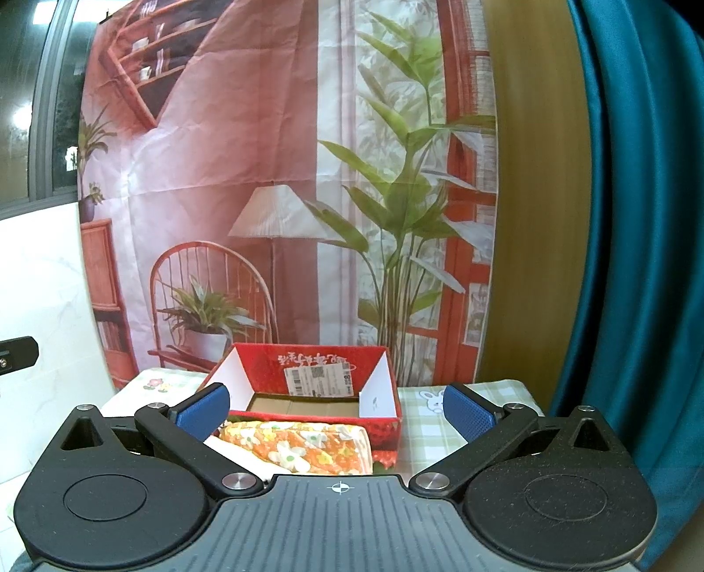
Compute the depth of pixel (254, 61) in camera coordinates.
60.7 cm
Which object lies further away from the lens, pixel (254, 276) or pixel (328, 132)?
Pixel (254, 276)
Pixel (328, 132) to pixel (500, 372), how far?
71.1 cm
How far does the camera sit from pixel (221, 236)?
77.7 cm
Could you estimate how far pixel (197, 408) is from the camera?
10.2 cm
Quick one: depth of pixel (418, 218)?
68.0 cm
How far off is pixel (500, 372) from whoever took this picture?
76.5 cm
